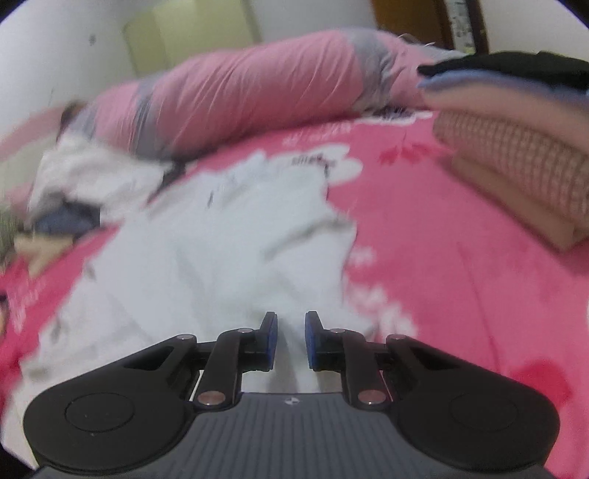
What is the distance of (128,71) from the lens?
1.572 metres

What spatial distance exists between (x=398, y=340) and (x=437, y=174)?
0.348 metres

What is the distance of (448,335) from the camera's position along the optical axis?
15.4cm

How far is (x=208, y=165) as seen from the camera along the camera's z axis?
64.8 cm

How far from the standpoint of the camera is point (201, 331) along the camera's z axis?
19.9cm

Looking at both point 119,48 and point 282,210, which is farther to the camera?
point 119,48

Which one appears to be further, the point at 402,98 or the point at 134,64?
the point at 134,64

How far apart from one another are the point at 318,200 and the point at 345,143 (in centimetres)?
27.4

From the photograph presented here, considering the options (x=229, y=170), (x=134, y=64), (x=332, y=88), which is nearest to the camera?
(x=229, y=170)

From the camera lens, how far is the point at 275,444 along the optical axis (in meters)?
0.043

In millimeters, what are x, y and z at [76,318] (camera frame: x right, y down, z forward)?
(-270, 82, 260)

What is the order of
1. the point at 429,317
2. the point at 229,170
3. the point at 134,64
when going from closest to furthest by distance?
the point at 429,317, the point at 229,170, the point at 134,64

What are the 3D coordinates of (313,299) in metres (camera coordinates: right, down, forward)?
(0.015, 0.033, 0.195)

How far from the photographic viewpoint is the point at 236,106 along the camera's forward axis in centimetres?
61.8

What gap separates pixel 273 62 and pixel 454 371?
712 millimetres

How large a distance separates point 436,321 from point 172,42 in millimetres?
2381

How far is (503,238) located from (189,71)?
76.2 cm

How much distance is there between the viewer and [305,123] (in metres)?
0.686

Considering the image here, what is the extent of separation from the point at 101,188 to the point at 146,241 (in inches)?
14.05

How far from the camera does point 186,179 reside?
2.062 feet

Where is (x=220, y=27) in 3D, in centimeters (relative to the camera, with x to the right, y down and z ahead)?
(-53.5, -169.1, 149.3)

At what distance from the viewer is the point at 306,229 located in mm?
281

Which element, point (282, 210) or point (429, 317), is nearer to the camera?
point (429, 317)
